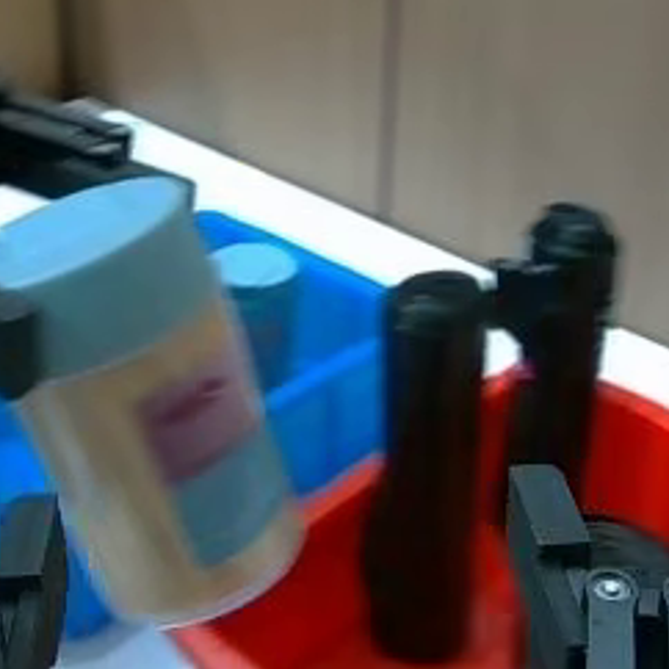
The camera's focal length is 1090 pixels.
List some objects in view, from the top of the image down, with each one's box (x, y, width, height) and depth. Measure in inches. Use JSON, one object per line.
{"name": "black bottle", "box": [495, 205, 124, 295], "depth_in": 17.7}
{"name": "black bottle", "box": [359, 274, 130, 389], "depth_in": 16.5}

